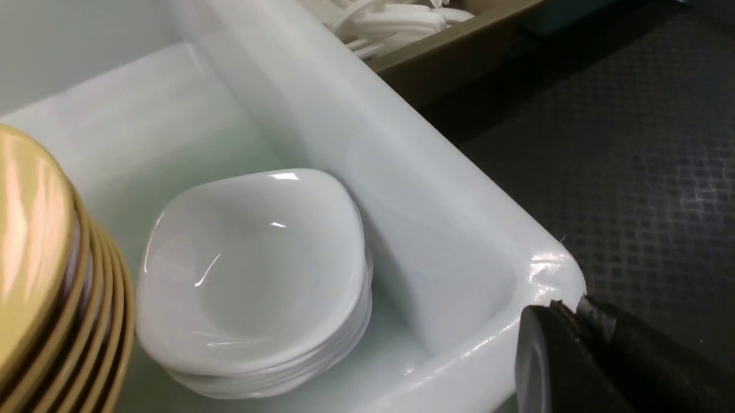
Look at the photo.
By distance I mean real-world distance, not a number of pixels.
Q1. For the log: distance between the spot at x=625, y=253 and the spot at x=552, y=284?
A1. About 200 millimeters apart.

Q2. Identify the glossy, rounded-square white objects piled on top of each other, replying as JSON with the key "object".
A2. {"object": "stack of white bowls"}

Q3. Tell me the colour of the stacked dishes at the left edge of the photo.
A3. They are yellow.

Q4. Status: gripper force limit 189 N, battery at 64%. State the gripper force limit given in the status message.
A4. 189 N

Q5. Work out which of the spot at x=552, y=284 and the plates near x=252, y=270 is closer to the camera.
A5. The spot at x=552, y=284 is the nearer one.

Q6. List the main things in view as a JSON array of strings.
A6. ["white bin", "stack of white bowls", "stack of yellow dishes", "brown container holding white items", "dark textured surface", "black gripper"]

Q7. Given 200 millimeters, is the spot at x=659, y=366 nearer the camera than that?
A7. yes

